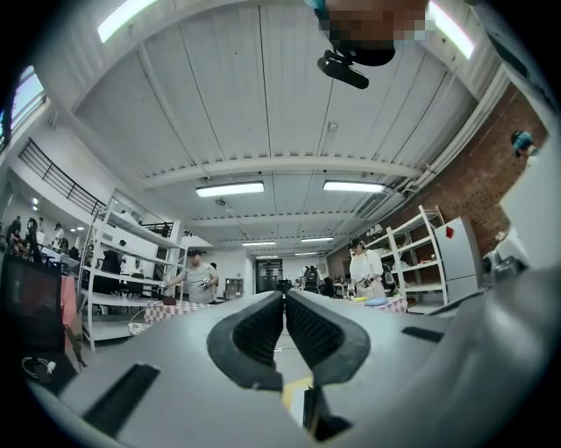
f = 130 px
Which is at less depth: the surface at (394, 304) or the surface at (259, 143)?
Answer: surface at (394, 304)
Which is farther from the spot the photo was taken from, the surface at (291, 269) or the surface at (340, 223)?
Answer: surface at (291, 269)
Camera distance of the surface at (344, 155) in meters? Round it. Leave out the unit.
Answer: 2.0
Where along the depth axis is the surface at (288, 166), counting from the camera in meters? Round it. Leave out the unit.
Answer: 1.9
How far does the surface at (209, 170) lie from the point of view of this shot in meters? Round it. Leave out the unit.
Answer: 1.9
